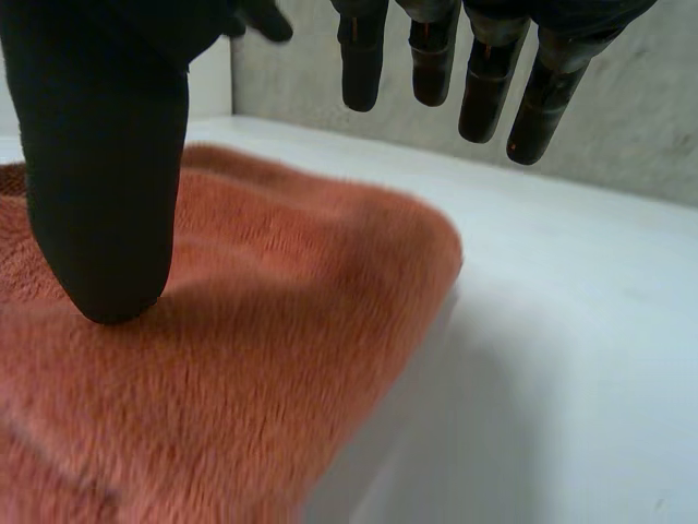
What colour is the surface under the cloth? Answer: The surface under the cloth is white.
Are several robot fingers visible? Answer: Yes, several are visible.
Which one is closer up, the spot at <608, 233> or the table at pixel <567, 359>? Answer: The table at pixel <567, 359>.
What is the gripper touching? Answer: One of its dark fingers appears to be touching a fuzzy cloth.
